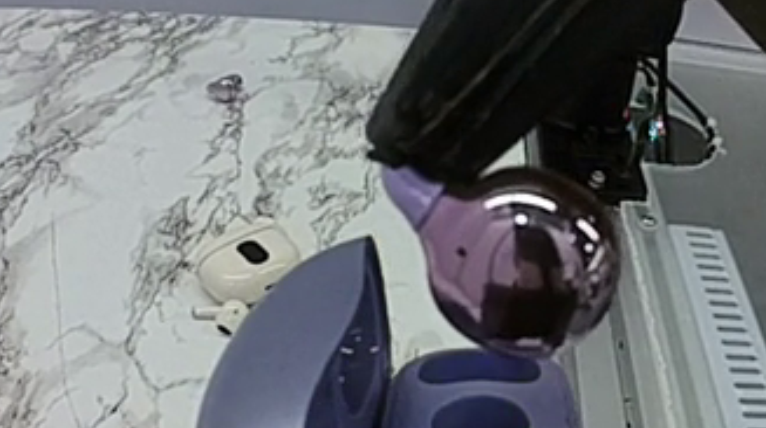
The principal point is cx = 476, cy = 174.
Input: Locate the glossy dark purple earbud in 3D relative to the camera. Output x, y, z in mm, where the axes are x forward, y left, z up.
Output: 70, -4, -8
